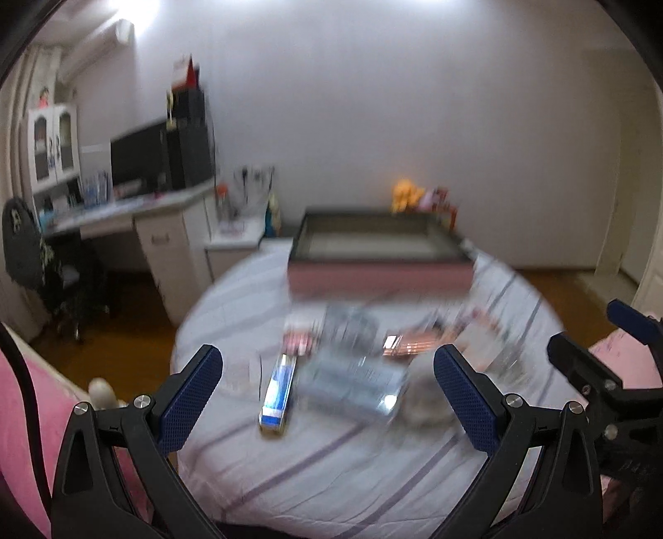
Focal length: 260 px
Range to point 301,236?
Approx. 43.3 cm
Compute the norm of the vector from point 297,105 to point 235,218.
Approx. 78.3 cm
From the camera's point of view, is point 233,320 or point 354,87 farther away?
Point 354,87
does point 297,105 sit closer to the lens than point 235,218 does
Yes
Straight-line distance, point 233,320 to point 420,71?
Approx. 162.0 cm
